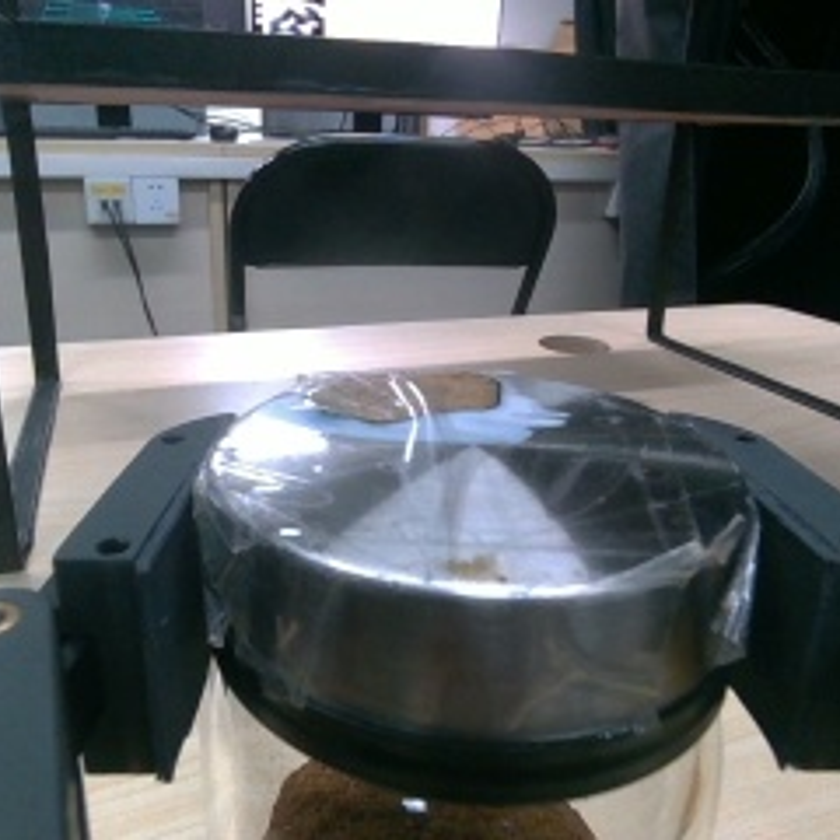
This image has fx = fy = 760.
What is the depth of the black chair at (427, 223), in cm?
98.3
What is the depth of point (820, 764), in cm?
7.4
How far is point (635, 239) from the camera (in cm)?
150.5
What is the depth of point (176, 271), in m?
1.51
